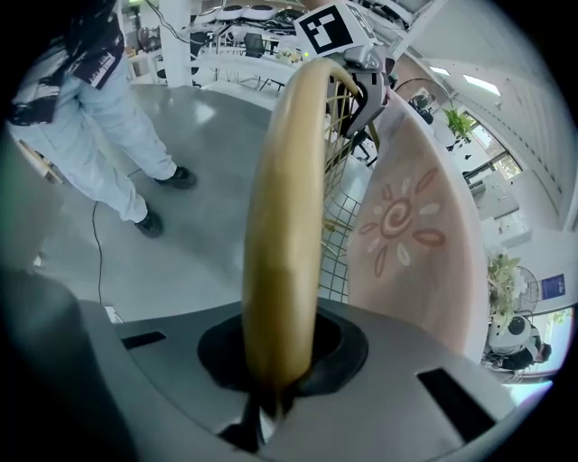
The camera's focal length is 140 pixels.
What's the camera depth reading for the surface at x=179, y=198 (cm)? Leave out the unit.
71.9
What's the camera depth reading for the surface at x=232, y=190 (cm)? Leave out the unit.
83.9
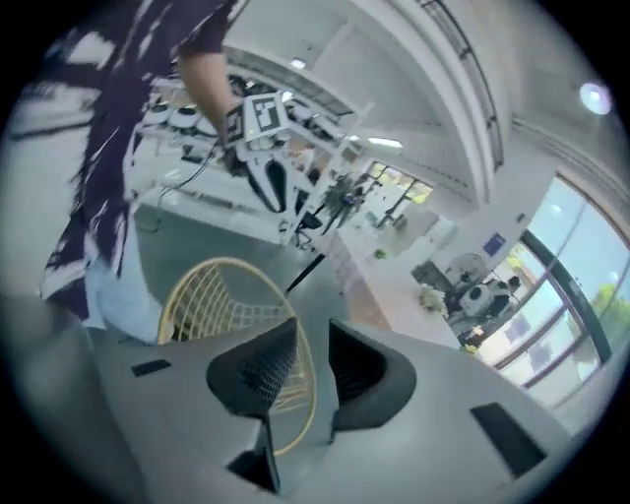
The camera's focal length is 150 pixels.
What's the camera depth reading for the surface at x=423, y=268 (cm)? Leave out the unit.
306.1
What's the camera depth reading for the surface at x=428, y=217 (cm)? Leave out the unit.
307.2
